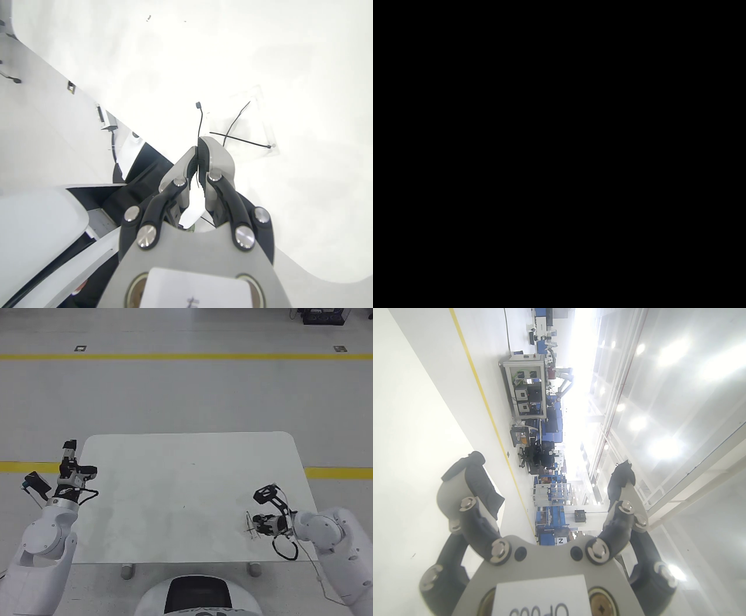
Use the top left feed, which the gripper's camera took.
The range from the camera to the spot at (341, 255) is 18.7 centimeters.
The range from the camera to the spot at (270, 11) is 17.8 centimeters.
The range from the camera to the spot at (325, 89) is 17.0 centimeters.
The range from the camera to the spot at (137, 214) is 6.9 centimeters.
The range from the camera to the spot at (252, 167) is 21.5 centimeters.
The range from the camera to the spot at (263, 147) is 20.6 centimeters.
